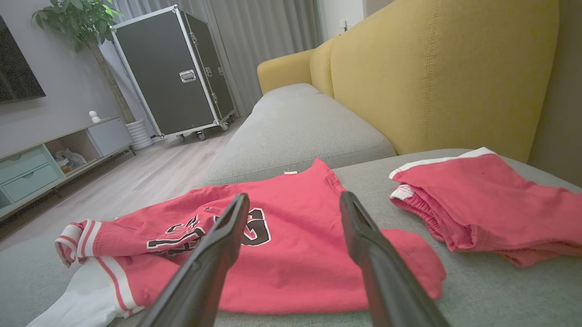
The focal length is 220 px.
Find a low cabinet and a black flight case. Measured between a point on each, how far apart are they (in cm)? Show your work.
Low cabinet: pixel (40, 159), depth: about 169.5 cm
Black flight case: pixel (172, 72), depth: about 229.9 cm
Offset across the image: about 122.9 cm
Depth offset = 229.9 - 169.5 = 60.4 cm
Distance = sqrt(offset across the image^2 + depth offset^2) = sqrt(122.9^2 + 60.4^2) = 136.9 cm
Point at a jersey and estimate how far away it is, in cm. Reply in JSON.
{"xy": [282, 255], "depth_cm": 21.5}
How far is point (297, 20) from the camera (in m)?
3.085
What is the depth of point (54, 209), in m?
1.708
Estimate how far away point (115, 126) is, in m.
2.484
